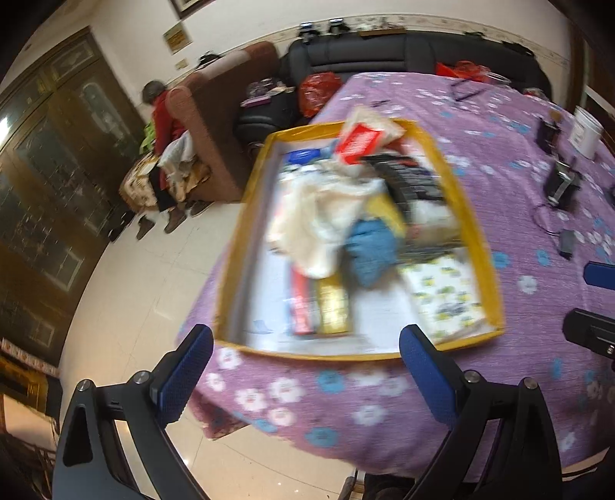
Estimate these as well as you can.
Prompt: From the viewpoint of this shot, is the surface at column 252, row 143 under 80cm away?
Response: No.

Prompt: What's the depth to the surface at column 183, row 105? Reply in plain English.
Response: Relative to the camera, the surface at column 183, row 105 sits at a depth of 90.9cm.

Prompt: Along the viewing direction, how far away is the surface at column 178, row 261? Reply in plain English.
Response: The distance from the camera to the surface at column 178, row 261 is 145.5cm.

